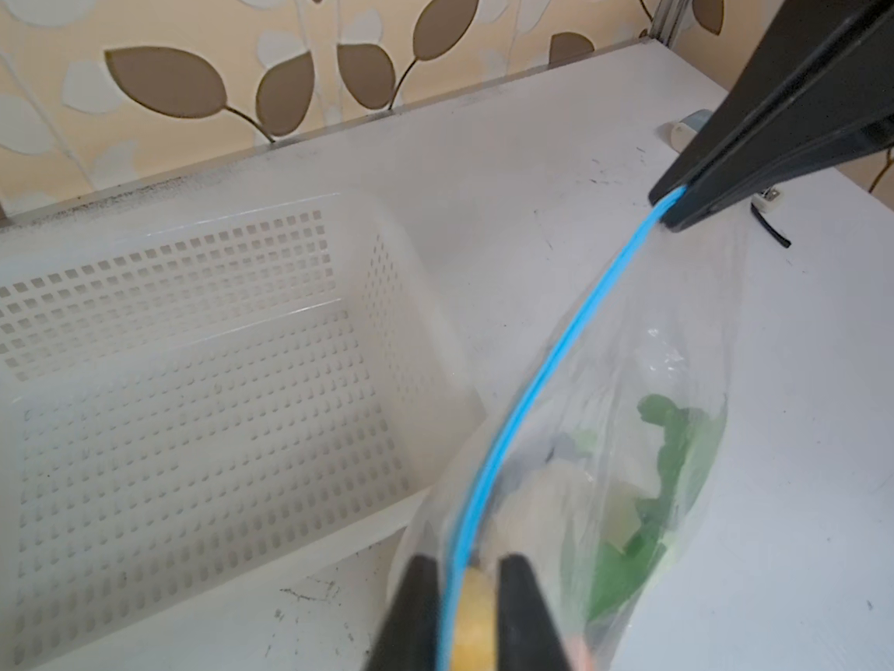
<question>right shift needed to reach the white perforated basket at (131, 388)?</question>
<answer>No.</answer>
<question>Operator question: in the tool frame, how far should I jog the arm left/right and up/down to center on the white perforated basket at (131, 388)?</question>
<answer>Shift 10.6 inches left and 6.6 inches down.</answer>
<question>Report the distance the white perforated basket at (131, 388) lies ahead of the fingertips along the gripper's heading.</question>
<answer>Close to 11.1 inches.</answer>
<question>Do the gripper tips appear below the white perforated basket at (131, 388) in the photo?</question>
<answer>Yes.</answer>
